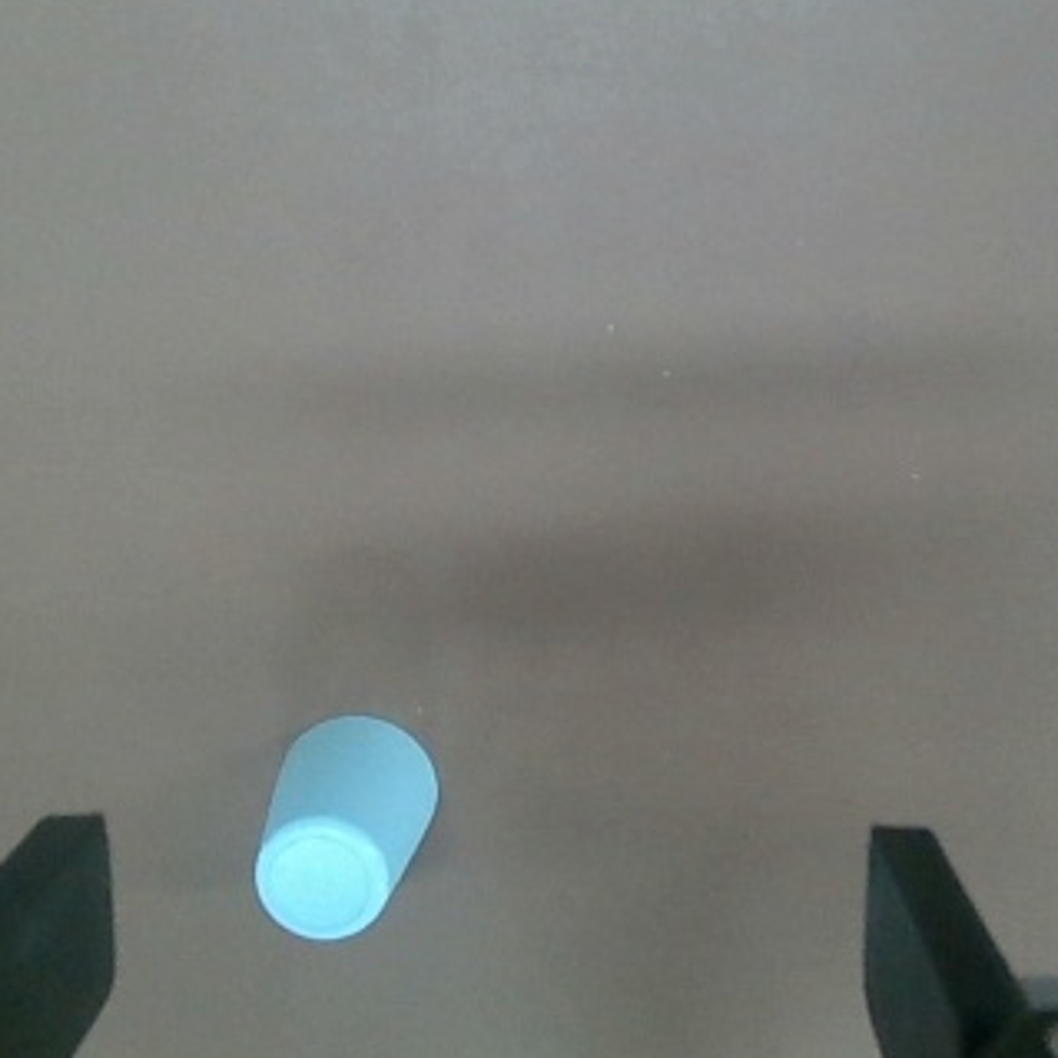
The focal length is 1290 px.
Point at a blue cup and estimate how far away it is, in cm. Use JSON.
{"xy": [353, 807], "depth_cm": 54.7}
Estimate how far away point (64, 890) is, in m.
0.137
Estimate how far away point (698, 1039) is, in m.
0.638
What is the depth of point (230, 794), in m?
0.619
